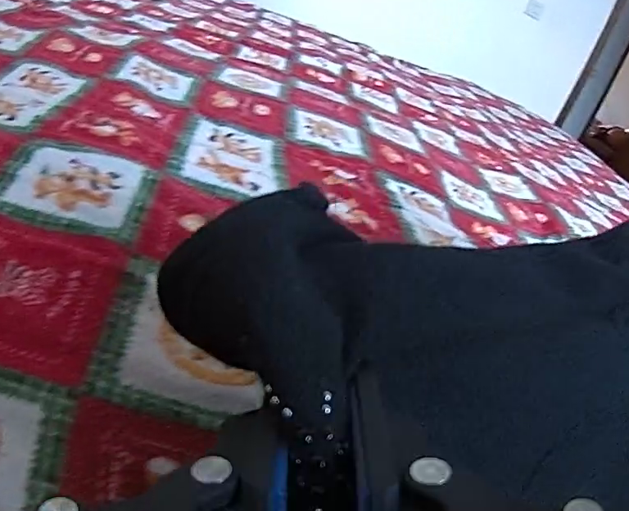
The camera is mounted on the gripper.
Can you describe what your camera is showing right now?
A piece of black clothing with small shiny studs lies at my gripper, on a red, white and green patchwork-patterned cover, with a pale wall behind.

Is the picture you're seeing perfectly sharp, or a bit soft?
It's a bit soft, with the fine details of the printed pattern looking blurry.

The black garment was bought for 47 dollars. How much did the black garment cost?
47 dollars

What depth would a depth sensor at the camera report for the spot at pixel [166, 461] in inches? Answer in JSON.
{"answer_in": 6.5}

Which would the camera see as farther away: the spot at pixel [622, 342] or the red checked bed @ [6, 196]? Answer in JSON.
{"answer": "red checked bed @ [6, 196]"}

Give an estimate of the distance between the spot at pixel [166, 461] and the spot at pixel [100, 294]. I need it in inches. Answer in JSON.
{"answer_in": 3.5}

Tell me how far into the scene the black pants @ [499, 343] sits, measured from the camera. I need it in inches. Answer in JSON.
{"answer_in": 6.4}

